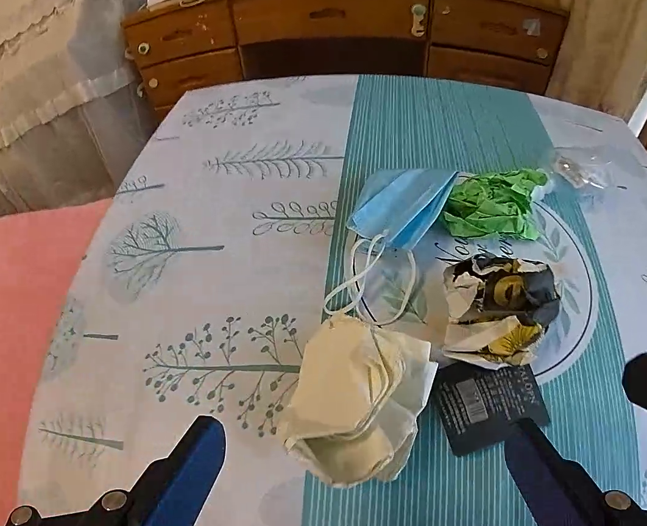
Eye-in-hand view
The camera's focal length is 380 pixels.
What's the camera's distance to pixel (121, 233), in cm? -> roughly 32.9 cm
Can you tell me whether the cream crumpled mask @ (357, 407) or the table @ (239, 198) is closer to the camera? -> the cream crumpled mask
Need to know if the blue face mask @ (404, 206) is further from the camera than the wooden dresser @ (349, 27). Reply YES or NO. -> NO
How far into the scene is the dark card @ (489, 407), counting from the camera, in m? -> roughly 0.190 m
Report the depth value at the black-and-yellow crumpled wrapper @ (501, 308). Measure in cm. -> roughly 19.6 cm
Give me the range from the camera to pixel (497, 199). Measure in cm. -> roughly 25.9 cm
